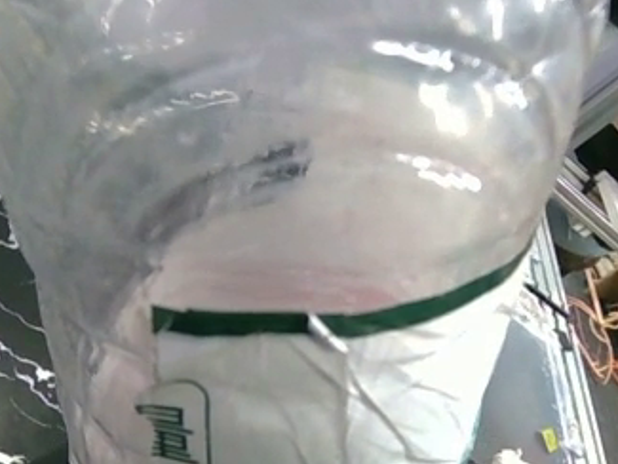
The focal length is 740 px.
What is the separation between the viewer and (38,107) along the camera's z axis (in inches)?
2.90

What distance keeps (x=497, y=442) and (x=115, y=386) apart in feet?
2.428

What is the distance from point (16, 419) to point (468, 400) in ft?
1.312

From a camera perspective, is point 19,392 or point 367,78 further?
point 19,392

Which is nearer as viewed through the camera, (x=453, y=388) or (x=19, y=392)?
(x=453, y=388)

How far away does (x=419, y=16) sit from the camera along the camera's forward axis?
7.0 centimetres

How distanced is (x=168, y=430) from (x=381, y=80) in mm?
40

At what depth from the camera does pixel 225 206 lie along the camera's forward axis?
71mm

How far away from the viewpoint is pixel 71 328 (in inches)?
3.09

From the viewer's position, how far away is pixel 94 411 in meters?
0.078

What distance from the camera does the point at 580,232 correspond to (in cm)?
144.9

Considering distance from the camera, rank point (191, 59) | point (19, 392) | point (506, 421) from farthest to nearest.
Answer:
point (506, 421) → point (19, 392) → point (191, 59)

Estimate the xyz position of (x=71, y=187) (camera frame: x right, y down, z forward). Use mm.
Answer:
(-24, -4, 74)

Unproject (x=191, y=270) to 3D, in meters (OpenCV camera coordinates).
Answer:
(-0.011, 0.004, 0.071)

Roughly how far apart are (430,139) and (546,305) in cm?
103.6

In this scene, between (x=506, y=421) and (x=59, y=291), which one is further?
(x=506, y=421)

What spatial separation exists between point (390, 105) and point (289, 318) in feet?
0.072

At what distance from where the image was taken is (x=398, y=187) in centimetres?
7.1

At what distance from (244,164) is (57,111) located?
0.76 inches

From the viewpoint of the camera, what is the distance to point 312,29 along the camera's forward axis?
0.229 feet

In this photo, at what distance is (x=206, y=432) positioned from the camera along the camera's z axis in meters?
0.072

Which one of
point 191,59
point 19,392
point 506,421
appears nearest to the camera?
point 191,59

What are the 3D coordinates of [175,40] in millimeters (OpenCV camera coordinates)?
(-12, -17, 70)
